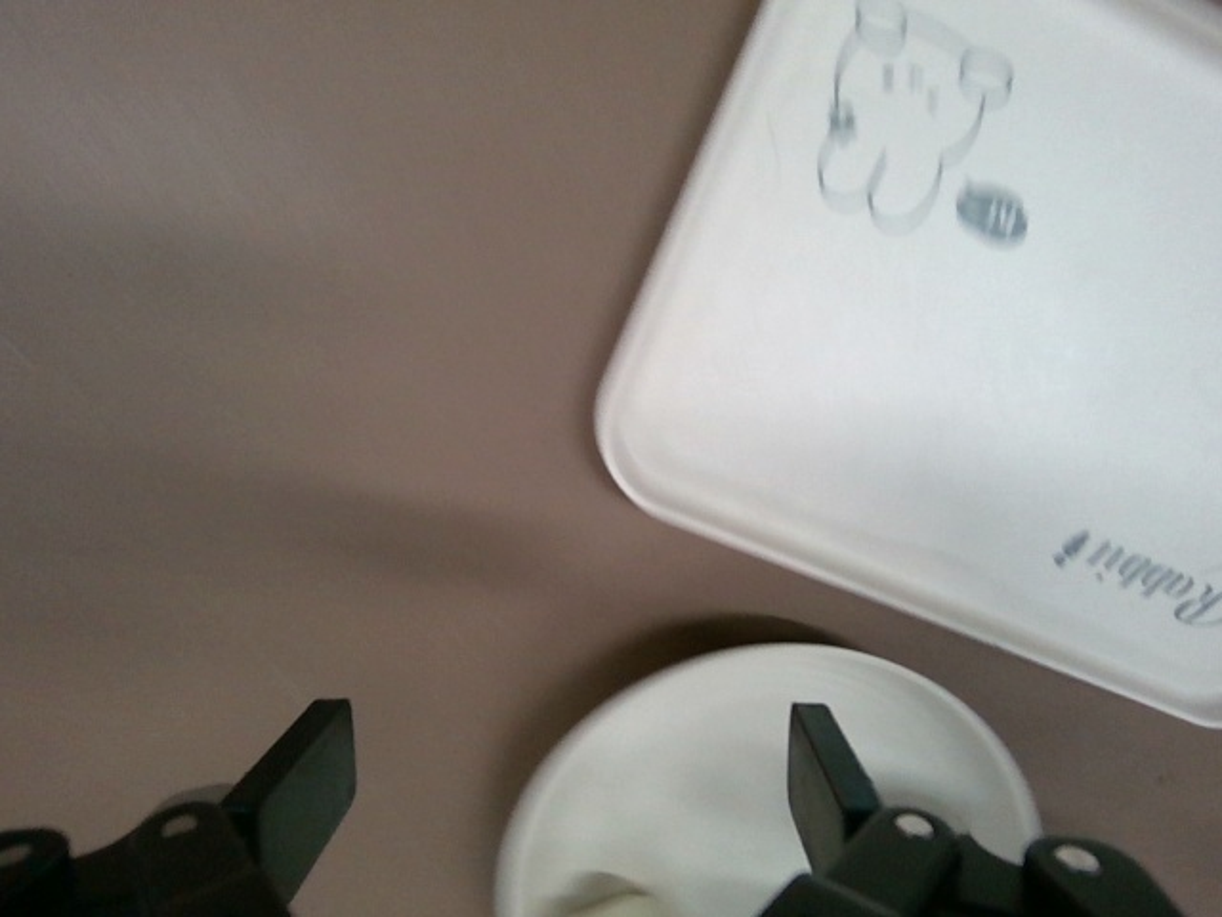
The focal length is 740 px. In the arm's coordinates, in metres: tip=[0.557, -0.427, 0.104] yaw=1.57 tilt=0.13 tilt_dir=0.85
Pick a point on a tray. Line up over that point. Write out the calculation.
Tray: at (919, 381)
Spot straight below the gripper: (559, 587)
Offset right in the picture: about 0.130 m
Offset up in the picture: about 0.072 m
Picture right, in the arm's axes = (cos(yaw), sin(yaw)) = (cos(1.57), sin(1.57)) = (0.001, 1.000)
Picture up, in the arm's axes = (-sin(yaw), cos(yaw)) = (-1.000, 0.001)
Move = offset right * picture right + offset up * picture up = 0.130 * (0.001, 1.000) + 0.072 * (-1.000, 0.001) = (-0.072, 0.130) m
New position = tip + move = (0.557, -0.427) + (-0.072, 0.130) = (0.485, -0.297) m
Distance to move = sqrt((-0.072)^2 + 0.130^2) = 0.149 m
Already lined up (within 0.02 m)? 0.149 >= 0.02, so no
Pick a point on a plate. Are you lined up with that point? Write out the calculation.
Plate: at (766, 767)
Spot straight below the gripper: (559, 587)
Offset right in the picture: about 0.078 m
Offset up in the picture: about -0.077 m
Picture right, in the arm's axes = (cos(yaw), sin(yaw)) = (cos(1.57), sin(1.57)) = (0.001, 1.000)
Picture up, in the arm's axes = (-sin(yaw), cos(yaw)) = (-1.000, 0.001)
Move = offset right * picture right + offset up * picture up = 0.078 * (0.001, 1.000) + (-0.077) * (-1.000, 0.001) = (0.077, 0.078) m
New position = tip + move = (0.557, -0.427) + (0.077, 0.078) = (0.634, -0.349) m
Distance to move = sqrt(0.077^2 + 0.078^2) = 0.110 m
Lined up (within 0.02 m)? 0.110 >= 0.02, so no
